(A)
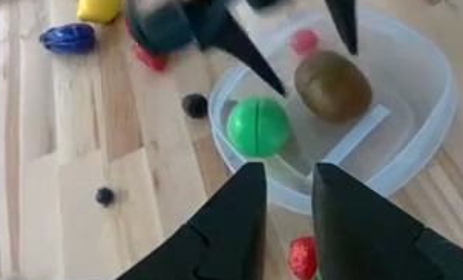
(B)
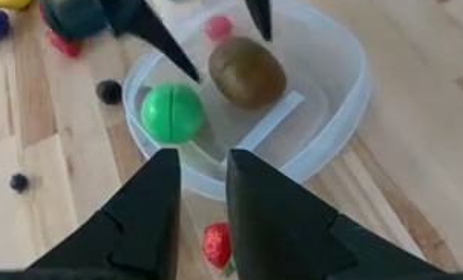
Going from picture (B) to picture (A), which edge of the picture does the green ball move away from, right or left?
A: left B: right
A: left
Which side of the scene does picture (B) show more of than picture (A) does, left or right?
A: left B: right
B: right
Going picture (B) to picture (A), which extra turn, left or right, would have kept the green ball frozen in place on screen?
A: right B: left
A: right
